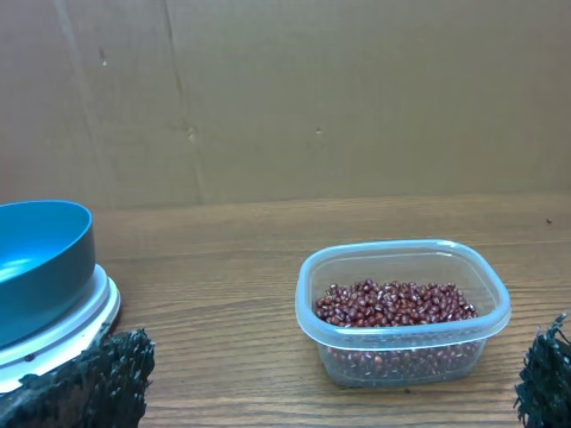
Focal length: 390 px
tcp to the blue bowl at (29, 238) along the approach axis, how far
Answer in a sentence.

The gripper's remaining advance to be level with the blue bowl at (29, 238) is 264 millimeters.

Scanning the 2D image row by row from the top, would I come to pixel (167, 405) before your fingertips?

No.

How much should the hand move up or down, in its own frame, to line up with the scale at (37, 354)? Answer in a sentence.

The gripper's vertical error to the scale at (37, 354), expressed in its own frame, is 159 millimeters down.

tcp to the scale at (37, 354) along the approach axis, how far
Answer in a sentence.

The gripper's remaining advance to be level with the scale at (37, 354) is 157 millimeters.

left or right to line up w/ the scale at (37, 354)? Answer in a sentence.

Measured against the claw, the scale at (37, 354) lies left.

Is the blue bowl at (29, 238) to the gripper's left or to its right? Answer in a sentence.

To bring the tool in line with the blue bowl at (29, 238), nudge it left.

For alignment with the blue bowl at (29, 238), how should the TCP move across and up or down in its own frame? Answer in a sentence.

Aligning the claw with the blue bowl at (29, 238) in the tool frame takes 316 millimeters to the left and 112 millimeters down.

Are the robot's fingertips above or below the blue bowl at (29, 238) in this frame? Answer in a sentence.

In the frame, the robot's fingertips are below the blue bowl at (29, 238).

